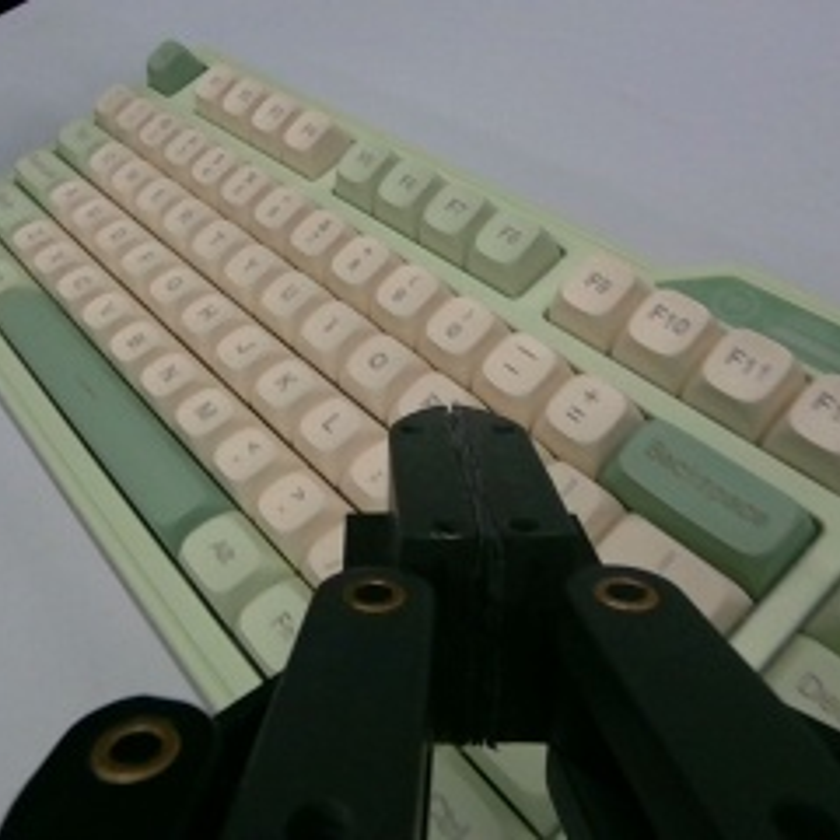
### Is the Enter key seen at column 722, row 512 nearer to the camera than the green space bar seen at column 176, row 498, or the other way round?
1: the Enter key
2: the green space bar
1: the Enter key

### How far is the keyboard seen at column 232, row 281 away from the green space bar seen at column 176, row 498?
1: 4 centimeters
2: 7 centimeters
2: 7 centimeters

